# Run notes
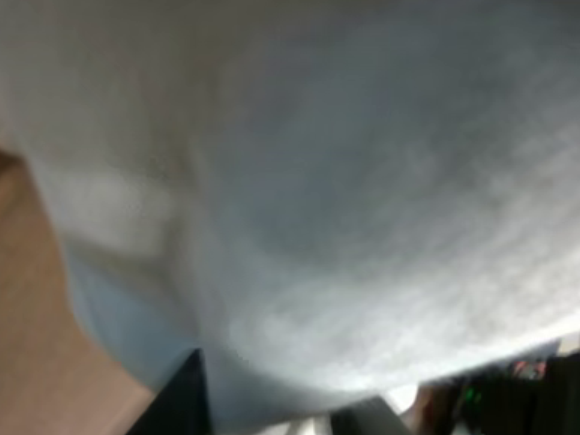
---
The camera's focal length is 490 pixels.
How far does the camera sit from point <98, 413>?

Roughly 34.4 centimetres from the viewpoint.

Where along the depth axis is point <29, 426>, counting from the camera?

Roughly 32.9 centimetres.

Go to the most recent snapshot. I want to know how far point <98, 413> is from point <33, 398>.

Looks like 4.5 centimetres.

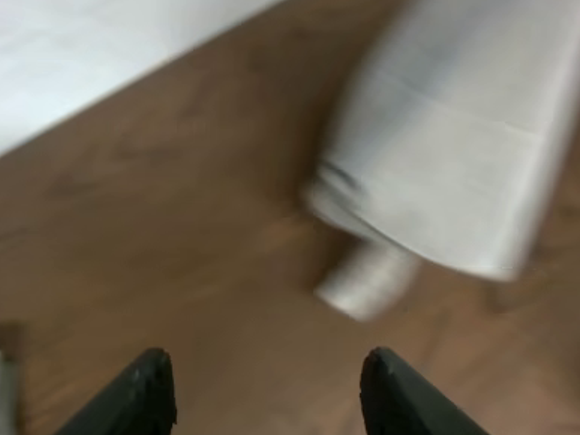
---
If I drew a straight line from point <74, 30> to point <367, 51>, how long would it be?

The distance is about 42.5 centimetres.

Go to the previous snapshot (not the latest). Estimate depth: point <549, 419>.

The camera is 32.9 centimetres from point <549, 419>.

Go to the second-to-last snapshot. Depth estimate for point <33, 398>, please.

Estimated at 33.3 centimetres.

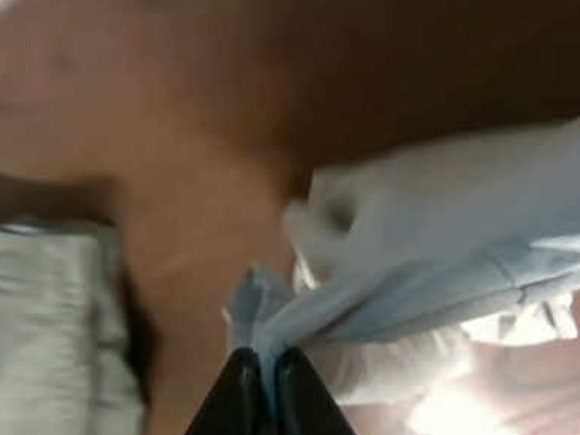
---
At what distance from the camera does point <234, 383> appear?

Depth: 7.6 centimetres.

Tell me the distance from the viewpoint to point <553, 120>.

40.5 centimetres from the camera.

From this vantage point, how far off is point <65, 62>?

Depth: 47.7 centimetres.

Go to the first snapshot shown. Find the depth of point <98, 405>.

It's roughly 34.5 centimetres from the lens.

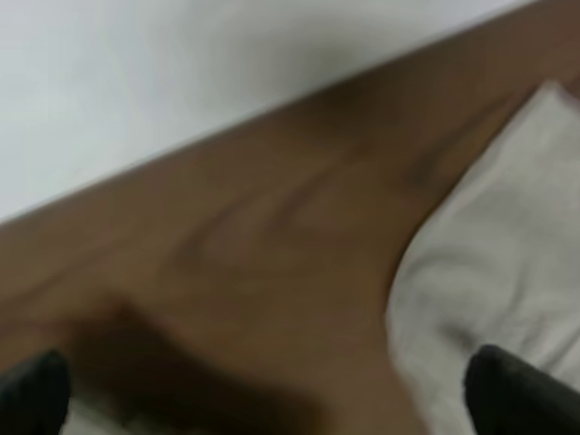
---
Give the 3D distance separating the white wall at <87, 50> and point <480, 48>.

It's about 29.1 centimetres.

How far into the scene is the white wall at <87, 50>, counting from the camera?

Approximately 30.1 centimetres.

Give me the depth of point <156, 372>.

That's 40.4 centimetres.

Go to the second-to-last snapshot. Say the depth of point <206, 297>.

Around 45.3 centimetres.

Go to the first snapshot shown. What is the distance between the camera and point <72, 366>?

Point <72, 366> sits about 34.5 centimetres away.

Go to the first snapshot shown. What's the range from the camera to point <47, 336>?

Looks like 34.4 centimetres.

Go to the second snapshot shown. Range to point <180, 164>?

65.3 centimetres, roughly.

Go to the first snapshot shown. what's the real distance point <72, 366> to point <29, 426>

I'd say 4.6 centimetres.

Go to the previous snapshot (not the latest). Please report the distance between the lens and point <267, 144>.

Its depth is about 44.3 centimetres.

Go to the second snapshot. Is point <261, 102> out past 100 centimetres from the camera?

No

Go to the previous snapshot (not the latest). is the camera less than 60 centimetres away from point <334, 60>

Yes

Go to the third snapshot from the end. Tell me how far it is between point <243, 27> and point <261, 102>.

Somewhere around 16.1 centimetres.

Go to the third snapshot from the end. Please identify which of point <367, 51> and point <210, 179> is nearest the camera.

Closer: point <210, 179>

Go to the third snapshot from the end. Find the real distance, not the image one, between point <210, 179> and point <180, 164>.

Looks like 4.9 centimetres.

